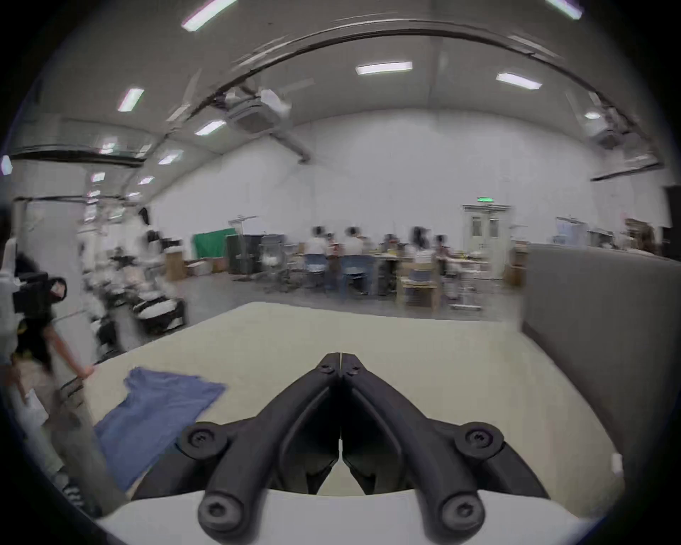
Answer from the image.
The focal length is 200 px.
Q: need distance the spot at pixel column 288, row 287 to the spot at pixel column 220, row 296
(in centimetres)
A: Roughly 152.5 cm in a straight line.
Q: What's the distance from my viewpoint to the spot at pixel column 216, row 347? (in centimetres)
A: The spot at pixel column 216, row 347 sits about 83.8 cm away.
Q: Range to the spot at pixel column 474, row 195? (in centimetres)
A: I'd say 485.2 cm.
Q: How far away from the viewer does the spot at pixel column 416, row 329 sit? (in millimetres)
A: It's roughly 1078 mm from the lens.
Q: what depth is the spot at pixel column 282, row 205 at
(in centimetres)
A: The depth is 721.8 cm.
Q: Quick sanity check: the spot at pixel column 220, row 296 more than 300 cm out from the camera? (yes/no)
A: Yes.
